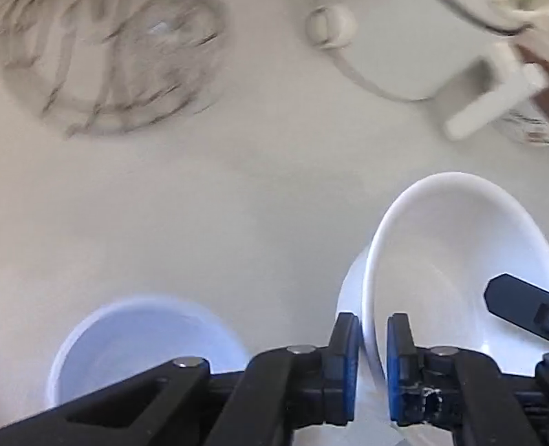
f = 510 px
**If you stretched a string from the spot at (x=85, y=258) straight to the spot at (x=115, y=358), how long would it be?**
69 millimetres

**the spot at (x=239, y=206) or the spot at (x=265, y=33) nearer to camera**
The spot at (x=239, y=206)

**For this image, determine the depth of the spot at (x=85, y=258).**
316 millimetres

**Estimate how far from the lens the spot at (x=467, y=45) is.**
385 millimetres

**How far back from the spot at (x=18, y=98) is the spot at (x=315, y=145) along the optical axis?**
91 millimetres

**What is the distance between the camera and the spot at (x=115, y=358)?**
285 millimetres

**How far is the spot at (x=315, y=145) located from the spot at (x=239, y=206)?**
90 millimetres

